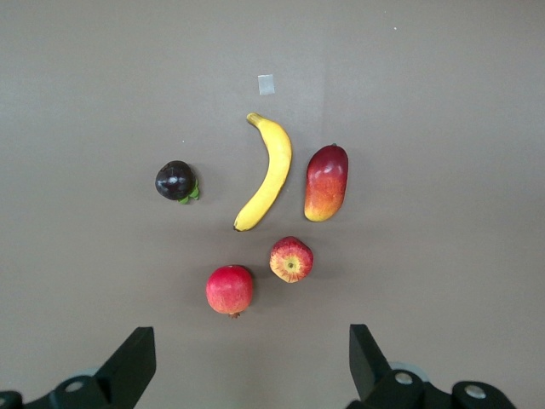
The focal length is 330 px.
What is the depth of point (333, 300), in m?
0.584
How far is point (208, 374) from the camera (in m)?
0.618
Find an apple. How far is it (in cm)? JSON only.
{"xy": [291, 258], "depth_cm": 51.1}
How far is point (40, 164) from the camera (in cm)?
55.7
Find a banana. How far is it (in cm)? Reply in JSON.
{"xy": [269, 170], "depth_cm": 51.4}
